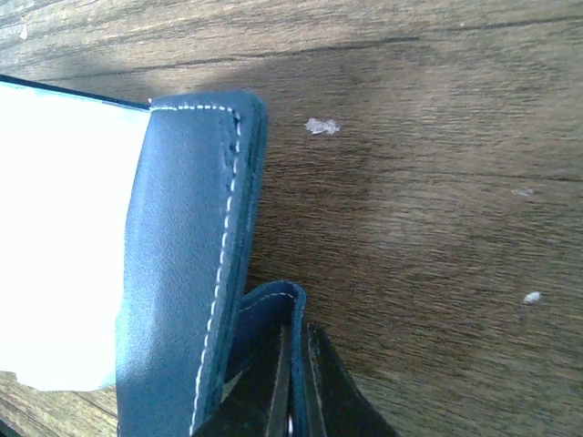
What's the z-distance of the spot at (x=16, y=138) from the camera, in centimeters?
10.9 centimetres.

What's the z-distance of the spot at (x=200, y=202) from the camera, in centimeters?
7.6 centimetres.

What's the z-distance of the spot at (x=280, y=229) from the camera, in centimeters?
10.1 centimetres.

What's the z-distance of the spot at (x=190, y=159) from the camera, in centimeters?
7.9 centimetres.

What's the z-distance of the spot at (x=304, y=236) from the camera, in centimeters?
9.7 centimetres.

